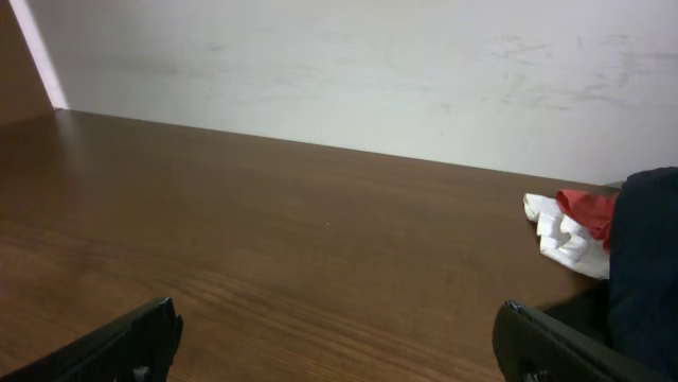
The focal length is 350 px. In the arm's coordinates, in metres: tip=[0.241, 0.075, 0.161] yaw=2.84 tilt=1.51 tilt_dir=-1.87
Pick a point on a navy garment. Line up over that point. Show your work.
Navy garment: pixel (646, 266)
Going straight down, the gripper lands: below the picture
Offset right in the picture: about 0.272 m
Offset up in the picture: about 0.166 m
Picture right, in the arm's axes = (cos(yaw), sin(yaw)) = (cos(2.84), sin(2.84)) = (-0.955, 0.297)
Picture up, in the arm's axes = (-sin(yaw), cos(yaw)) = (-0.297, -0.955)
Move = offset right * picture right + offset up * picture up = 0.272 * (-0.955, 0.297) + 0.166 * (-0.297, -0.955) = (-0.309, -0.078) m
Goal = tip + move = (0.241, 0.075) + (-0.309, -0.078) = (-0.068, -0.003) m
Distance to move = sqrt((-0.309)^2 + (-0.078)^2) = 0.319 m
Lined up before the move (within 0.02 m)? 0.319 >= 0.02, so no
